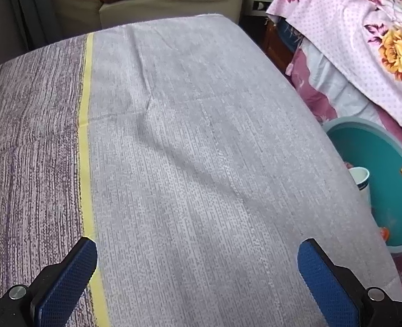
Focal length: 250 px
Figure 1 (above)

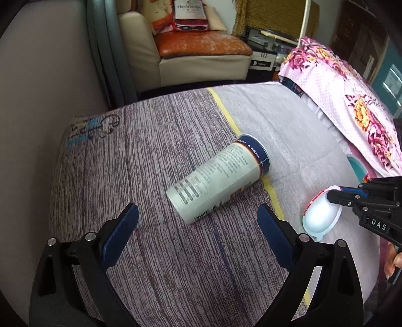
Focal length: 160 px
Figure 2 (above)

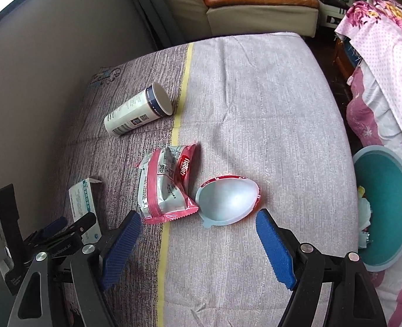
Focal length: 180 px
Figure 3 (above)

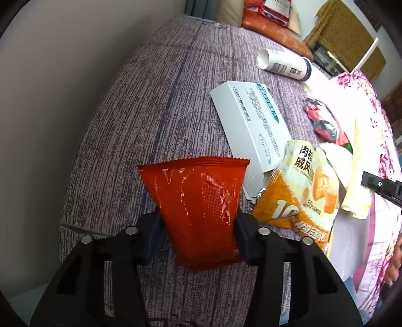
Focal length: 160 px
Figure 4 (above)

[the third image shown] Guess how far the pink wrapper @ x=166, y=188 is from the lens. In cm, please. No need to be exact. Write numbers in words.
twenty centimetres
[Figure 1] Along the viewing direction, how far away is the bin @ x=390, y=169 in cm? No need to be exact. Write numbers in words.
thirty-seven centimetres
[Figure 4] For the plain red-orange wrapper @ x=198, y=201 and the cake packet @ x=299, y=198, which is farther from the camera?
the cake packet
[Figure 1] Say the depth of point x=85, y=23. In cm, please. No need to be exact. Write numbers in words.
eighty-five centimetres
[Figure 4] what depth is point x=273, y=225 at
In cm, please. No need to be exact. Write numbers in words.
thirteen centimetres
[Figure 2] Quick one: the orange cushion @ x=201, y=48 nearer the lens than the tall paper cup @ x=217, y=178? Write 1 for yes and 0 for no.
0
